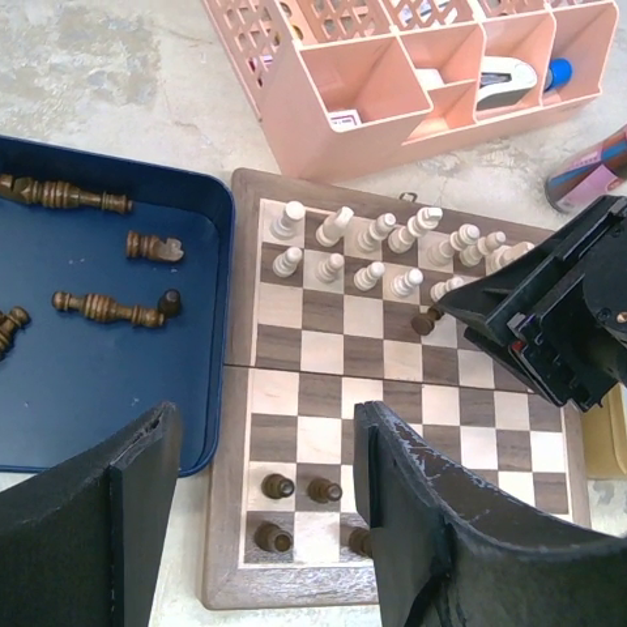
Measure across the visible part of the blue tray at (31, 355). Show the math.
Real size: about 19.1 cm
Edges: (22, 470), (50, 146)
Apparent size = sqrt((50 - 22)^2 + (470 - 146)^2) = 325 px
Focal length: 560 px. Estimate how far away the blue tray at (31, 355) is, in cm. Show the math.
Depth = focal length * real size / apparent size = 560 * 19.1 / 325 = 32.9 cm
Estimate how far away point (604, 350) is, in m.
0.279
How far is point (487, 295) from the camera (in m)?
0.337
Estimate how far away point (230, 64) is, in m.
0.447
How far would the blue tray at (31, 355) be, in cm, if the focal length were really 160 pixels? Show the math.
Depth = focal length * real size / apparent size = 160 * 19.1 / 325 = 9.4 cm
